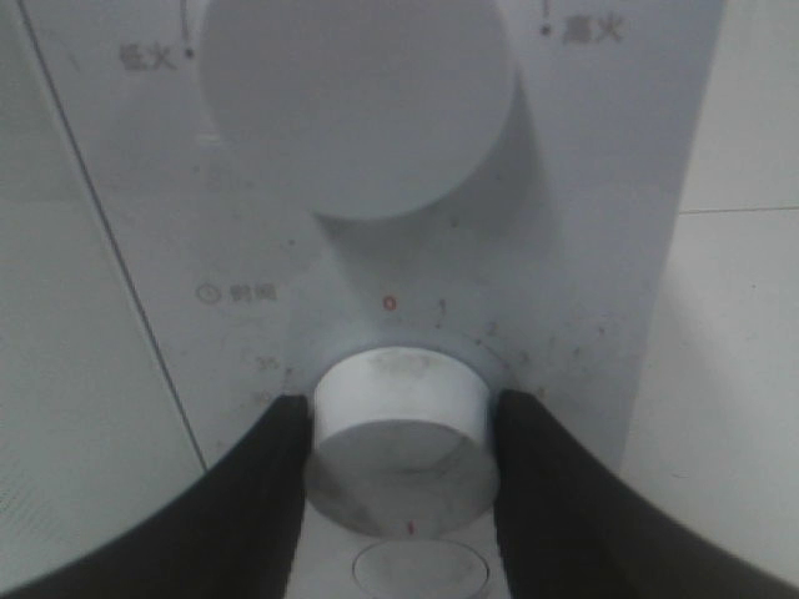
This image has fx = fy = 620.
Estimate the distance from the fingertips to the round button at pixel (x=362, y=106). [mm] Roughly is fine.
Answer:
70 mm.
